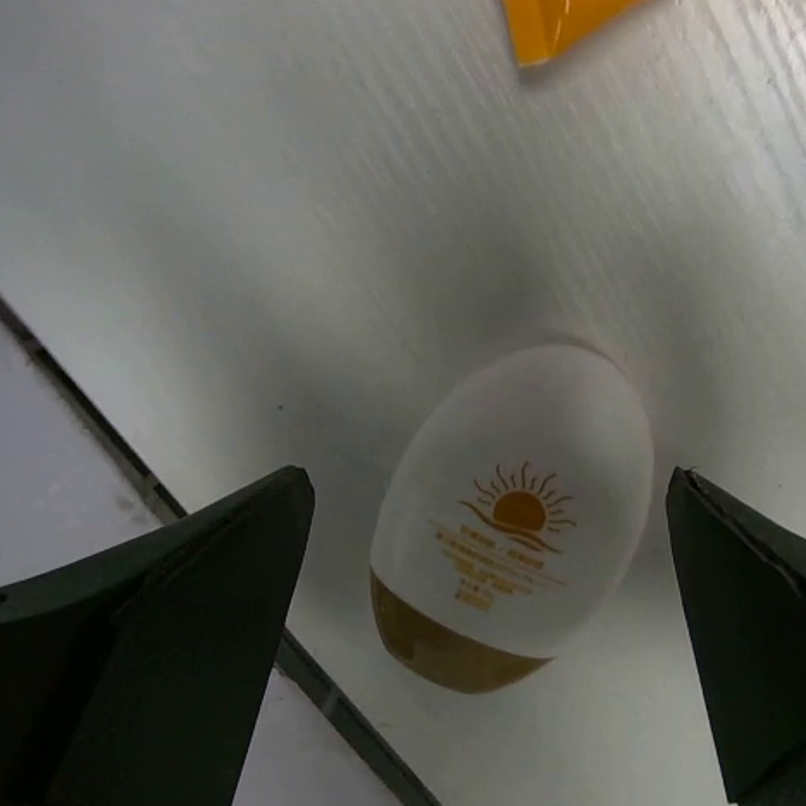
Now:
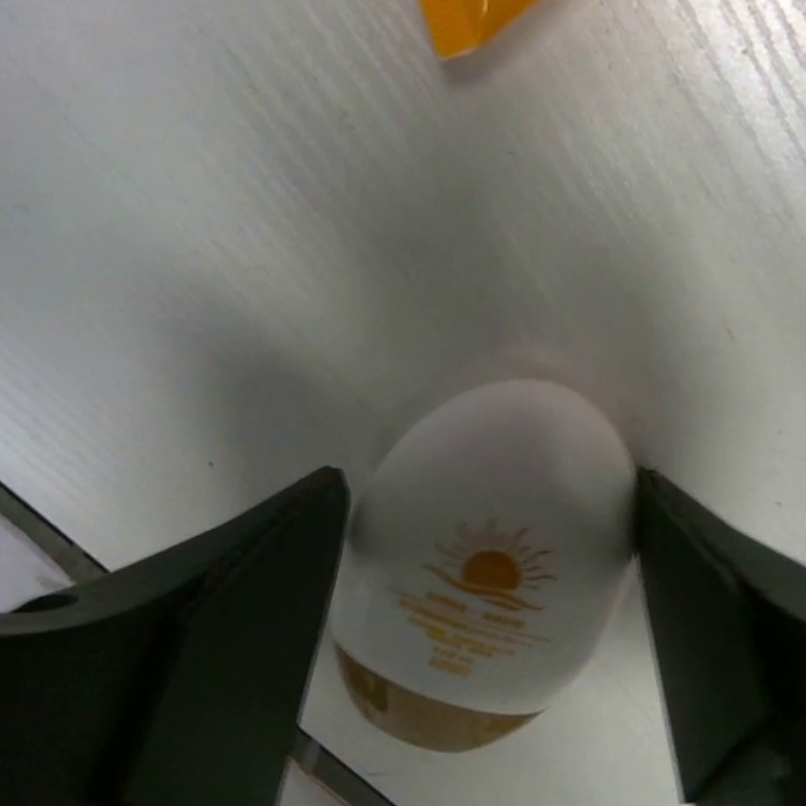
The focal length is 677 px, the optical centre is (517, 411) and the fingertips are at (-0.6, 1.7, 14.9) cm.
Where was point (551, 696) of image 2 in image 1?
[564, 641]
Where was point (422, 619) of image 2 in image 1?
[454, 551]
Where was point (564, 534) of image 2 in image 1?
[585, 483]
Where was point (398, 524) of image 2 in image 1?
[442, 462]
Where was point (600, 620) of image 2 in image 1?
[611, 568]
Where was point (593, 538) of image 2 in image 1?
[611, 490]
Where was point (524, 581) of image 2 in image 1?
[547, 523]
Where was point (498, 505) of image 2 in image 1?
[530, 451]
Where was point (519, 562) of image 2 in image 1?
[544, 505]
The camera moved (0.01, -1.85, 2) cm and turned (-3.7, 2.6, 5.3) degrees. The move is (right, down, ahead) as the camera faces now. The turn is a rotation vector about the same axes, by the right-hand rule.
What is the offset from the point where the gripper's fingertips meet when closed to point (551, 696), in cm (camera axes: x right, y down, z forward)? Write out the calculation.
In image 1: (564, 641)
Lens distortion: small
Without the rotation = (564, 641) rotated by (3.7, -2.6, -5.3) degrees = (551, 589)
Shift in y = 589 - 696 = -107 px
Pixels from centre = 589 - 411 = 178 px
Depth = (focal length · move down - pixels from centre · move ahead) / shift = (677 · (-1.85) - 178 · 2) / (-107) = (-1252.45 - 356) / (-107) = -1608.45 / (-107) = 15.0 cm
Right of the camera = (x - centre x) · depth / focal length = (551 - 517) · 15.0 / 677 = 0.8 cm
Down from the camera = (y - centre y) · depth / focal length = (696 - 411) · 15.0 / 677 = 6.3 cm
Offset = (right, down, depth) - fingertips = (0.8, 6.3, 15.0) - (-0.6, 1.7, 14.9) = (1.4, 4.6, 0.1) cm
Is that point where the fingertips would close? no
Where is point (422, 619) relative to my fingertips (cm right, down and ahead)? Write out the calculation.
In image 1: (454, 551)
Lens distortion: small
Without the rotation = (454, 551) rotated by (3.7, -2.6, -5.3) degrees = (435, 513)
Shift in y = 513 - 619 = -106 px
Pixels from centre = 513 - 411 = 102 px
Depth = (focal length · move down - pixels from centre · move ahead) / shift = (677 · (-1.85) - 102 · 2) / (-106) = (-1252.45 - 204) / (-106) = -1456.45 / (-106) = 13.7 cm
Right of the camera = (x - centre x) · depth / focal length = (422 - 517) · 13.7 / 677 = -1.9 cm
Down from the camera = (y - centre y) · depth / focal length = (619 - 411) · 13.7 / 677 = 4.2 cm
Offset = (right, down, depth) - fingertips = (-1.9, 4.2, 13.7) - (-0.6, 1.7, 14.9) = (-1.3, 2.5, -1.2) cm
Is that point where the fingertips would close? maybe
